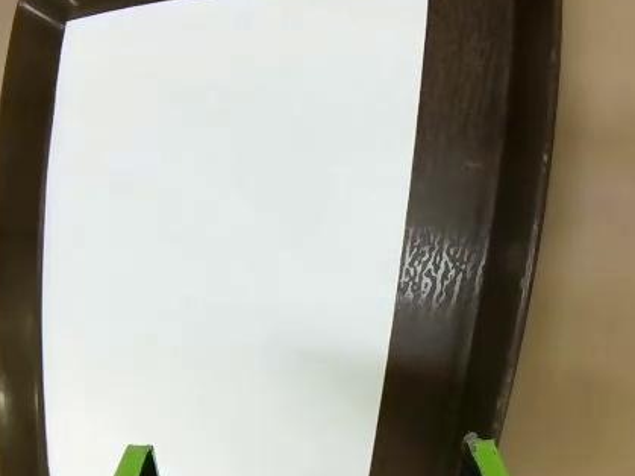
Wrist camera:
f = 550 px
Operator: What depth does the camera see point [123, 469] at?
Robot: 114 mm
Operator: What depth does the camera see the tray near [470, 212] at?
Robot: 201 mm
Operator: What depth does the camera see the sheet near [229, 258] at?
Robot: 245 mm
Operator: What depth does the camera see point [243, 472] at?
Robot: 246 mm
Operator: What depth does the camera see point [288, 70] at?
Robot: 231 mm
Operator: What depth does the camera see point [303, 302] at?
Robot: 231 mm
